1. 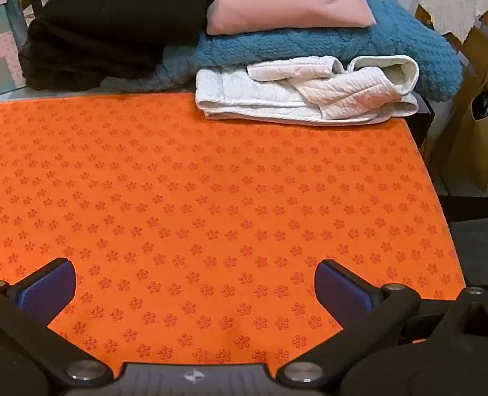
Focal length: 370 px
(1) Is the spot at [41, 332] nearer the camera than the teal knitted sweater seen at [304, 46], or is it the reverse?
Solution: the spot at [41, 332]
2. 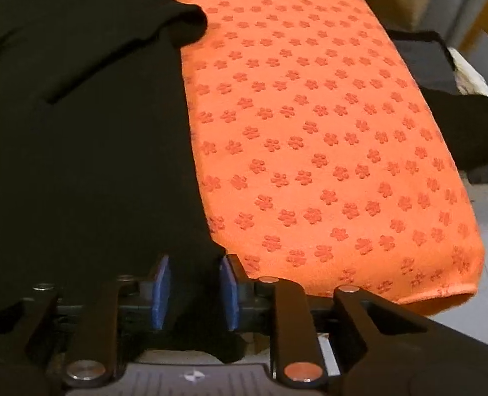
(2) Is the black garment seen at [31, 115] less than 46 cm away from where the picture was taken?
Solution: yes
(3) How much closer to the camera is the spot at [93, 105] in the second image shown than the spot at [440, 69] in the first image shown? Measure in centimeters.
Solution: 16.7 cm
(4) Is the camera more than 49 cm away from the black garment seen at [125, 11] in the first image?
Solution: no
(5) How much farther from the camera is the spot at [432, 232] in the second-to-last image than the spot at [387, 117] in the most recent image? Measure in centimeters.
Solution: 6.3 cm
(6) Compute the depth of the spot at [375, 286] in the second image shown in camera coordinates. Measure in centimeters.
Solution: 22.9 cm
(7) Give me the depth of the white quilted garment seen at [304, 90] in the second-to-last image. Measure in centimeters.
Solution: 42.9 cm
